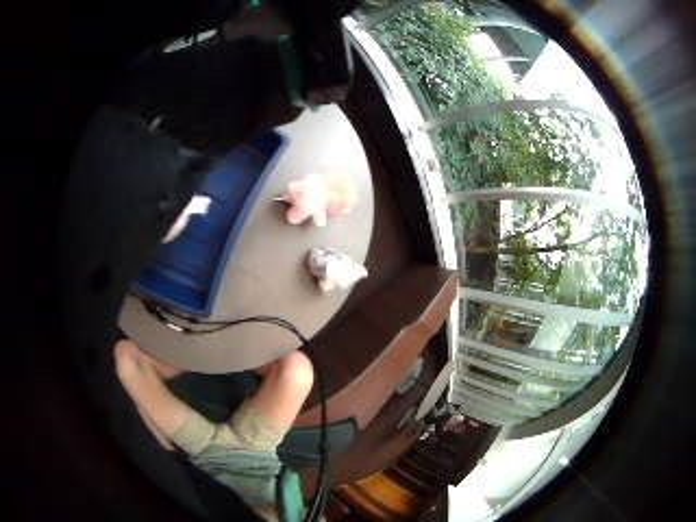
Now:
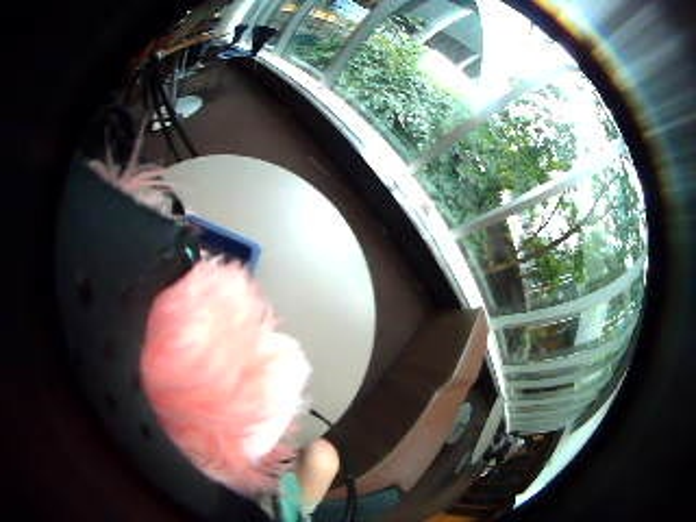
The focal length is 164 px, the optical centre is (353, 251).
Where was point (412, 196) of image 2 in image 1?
[422, 150]
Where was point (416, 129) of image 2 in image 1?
[442, 91]
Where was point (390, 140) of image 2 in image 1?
[414, 92]
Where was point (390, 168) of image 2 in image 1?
[408, 117]
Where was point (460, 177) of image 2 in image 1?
[470, 152]
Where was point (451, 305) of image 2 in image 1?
[429, 260]
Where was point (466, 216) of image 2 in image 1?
[465, 188]
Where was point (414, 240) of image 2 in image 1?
[413, 189]
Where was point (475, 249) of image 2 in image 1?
[463, 223]
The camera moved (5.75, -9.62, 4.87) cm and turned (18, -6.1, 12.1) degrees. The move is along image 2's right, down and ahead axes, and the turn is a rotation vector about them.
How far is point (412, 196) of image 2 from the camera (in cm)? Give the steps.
Match in image 1: (422, 150)
Lens distortion: too large to triangulate
Estimated depth ~ 118.8 cm
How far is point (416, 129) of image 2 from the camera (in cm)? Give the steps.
Match in image 1: (442, 91)
Lens distortion: too large to triangulate
Estimated depth ~ 103.4 cm
